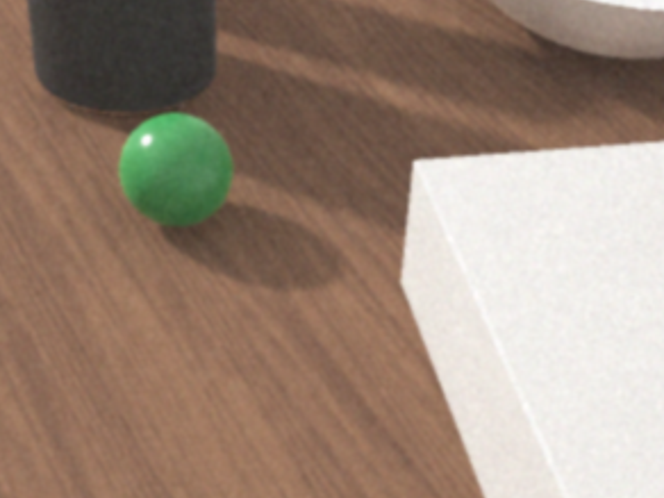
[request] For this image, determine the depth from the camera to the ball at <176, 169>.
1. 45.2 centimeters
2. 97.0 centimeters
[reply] 1.
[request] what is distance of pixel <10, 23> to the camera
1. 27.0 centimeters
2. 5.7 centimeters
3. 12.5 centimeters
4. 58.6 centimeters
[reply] 4.
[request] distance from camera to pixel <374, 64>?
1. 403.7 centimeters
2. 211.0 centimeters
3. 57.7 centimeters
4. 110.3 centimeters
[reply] 3.
